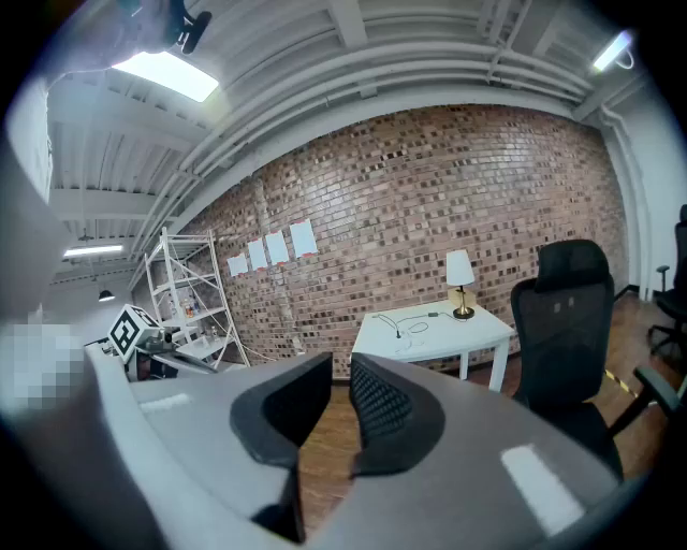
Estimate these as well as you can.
[INFO] the spot at (275, 281) distance to camera: 1.50 m.
[INFO] depth reading for the spot at (250, 299): 1.63 m.
[INFO] the spot at (292, 327) z-depth: 1.52 m.
[INFO] camera depth of the spot at (327, 142): 1.20 m.
